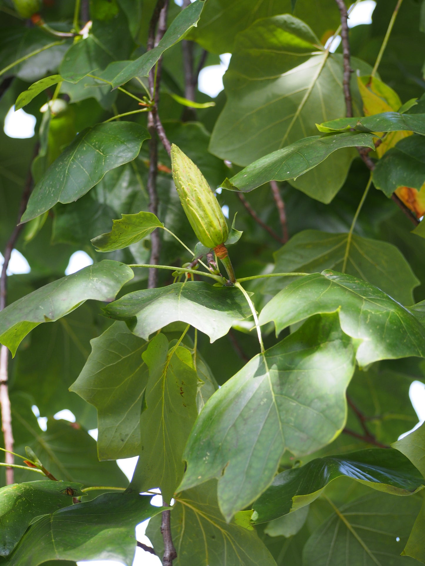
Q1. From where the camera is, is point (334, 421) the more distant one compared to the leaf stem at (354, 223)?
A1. No.

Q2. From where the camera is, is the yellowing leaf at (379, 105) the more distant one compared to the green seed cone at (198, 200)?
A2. Yes.

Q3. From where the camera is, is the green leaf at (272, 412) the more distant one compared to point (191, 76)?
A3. No.

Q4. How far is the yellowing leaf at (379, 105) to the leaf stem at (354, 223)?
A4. Around 10.0 centimeters.

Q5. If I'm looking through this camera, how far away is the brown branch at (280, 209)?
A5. Around 62.3 centimeters.

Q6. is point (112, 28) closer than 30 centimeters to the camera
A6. No.

